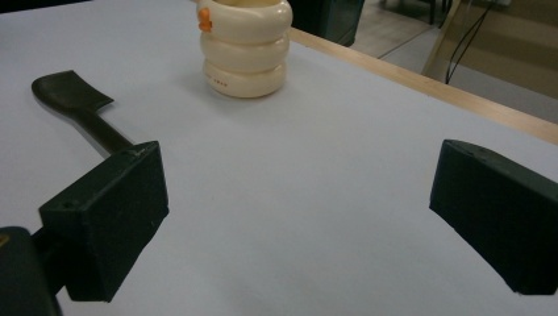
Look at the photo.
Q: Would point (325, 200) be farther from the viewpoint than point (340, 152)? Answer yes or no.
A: No.
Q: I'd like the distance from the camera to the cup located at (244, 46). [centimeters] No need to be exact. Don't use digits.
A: Thirty centimetres.
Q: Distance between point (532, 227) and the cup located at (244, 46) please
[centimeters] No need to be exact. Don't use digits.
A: Twenty-eight centimetres.
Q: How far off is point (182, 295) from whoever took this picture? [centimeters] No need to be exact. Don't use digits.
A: Eighteen centimetres.
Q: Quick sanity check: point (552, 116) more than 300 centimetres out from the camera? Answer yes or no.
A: No.
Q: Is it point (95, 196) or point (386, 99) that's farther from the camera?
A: Point (386, 99).
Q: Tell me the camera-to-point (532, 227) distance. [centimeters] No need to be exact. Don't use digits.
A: Six centimetres.
